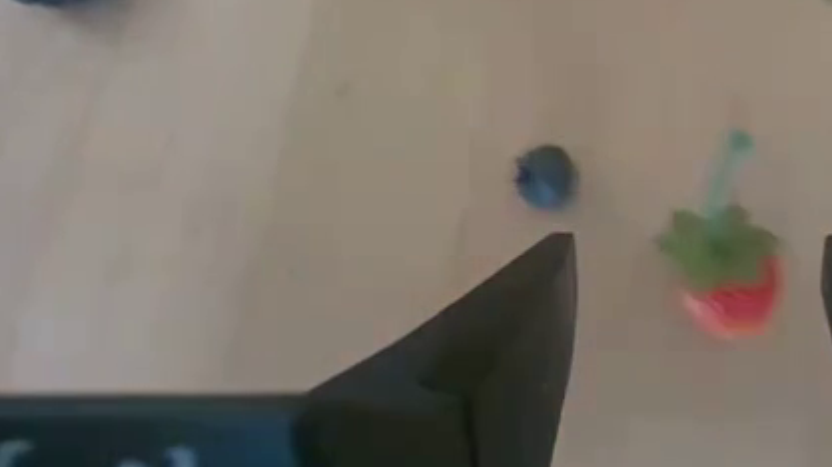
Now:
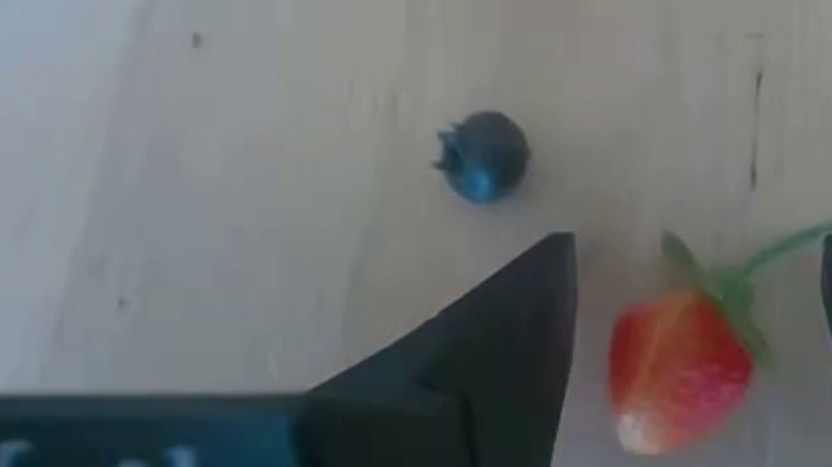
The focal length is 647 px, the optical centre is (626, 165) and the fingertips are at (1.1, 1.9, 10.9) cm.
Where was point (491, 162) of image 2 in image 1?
[551, 180]
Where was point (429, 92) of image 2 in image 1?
[506, 131]
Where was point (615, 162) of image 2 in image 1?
[638, 179]
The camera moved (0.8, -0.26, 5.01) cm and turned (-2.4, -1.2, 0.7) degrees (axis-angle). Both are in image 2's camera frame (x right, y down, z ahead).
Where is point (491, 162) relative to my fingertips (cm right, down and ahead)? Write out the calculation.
Match in image 1: (551, 180)
Lens distortion: small
With the camera's turn undone = (551, 180) rotated by (2.4, 1.2, -0.7) degrees = (565, 154)
Disparity in x = 565 − 491 = 74 px
Pixels from centre = 565 − 626 = -61 px
Depth = (focal length × move right − pixels from centre × move ahead) ÷ disparity = (647 × 0.8 − (-61) × 5.01) ÷ 74 = (517.6 − (-305.61)) ÷ 74 = 823.21 ÷ 74 = 11.1 cm
Right of the camera = (x − centre x) × depth ÷ focal length = (491 − 626) × 11.1 ÷ 647 = -2.3 cm
Down from the camera = (y − centre y) × depth ÷ focal length = (162 − 165) × 11.1 ÷ 647 = -0.1 cm
Offset = (right, down, depth) − fingertips = (-2.3, -0.1, 11.1) − (1.1, 1.9, 10.9) = (-3.4, -2.0, 0.2) cm
Between the fingers? maybe
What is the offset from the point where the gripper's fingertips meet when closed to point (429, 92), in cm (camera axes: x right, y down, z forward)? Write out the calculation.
Match in image 1: (506, 131)
Lens distortion: small
With the camera's turn undone = (506, 131) rotated by (2.4, 1.2, -0.7) degrees = (519, 105)
Disparity in x = 519 − 429 = 90 px
Pixels from centre = 519 − 626 = -107 px
Depth = (focal length × move right − pixels from centre × move ahead) ÷ disparity = (647 × 0.8 − (-107) × 5.01) ÷ 90 = (517.6 − (-536.07)) ÷ 90 = 1053.67 ÷ 90 = 11.7 cm
Right of the camera = (x − centre x) × depth ÷ focal length = (429 − 626) × 11.7 ÷ 647 = -3.6 cm
Down from the camera = (y − centre y) × depth ÷ focal length = (92 − 165) × 11.7 ÷ 647 = -1.3 cm
Offset = (right, down, depth) − fingertips = (-3.6, -1.3, 11.7) − (1.1, 1.9, 10.9) = (-4.7, -3.2, 0.8) cm
Between the fingers? no
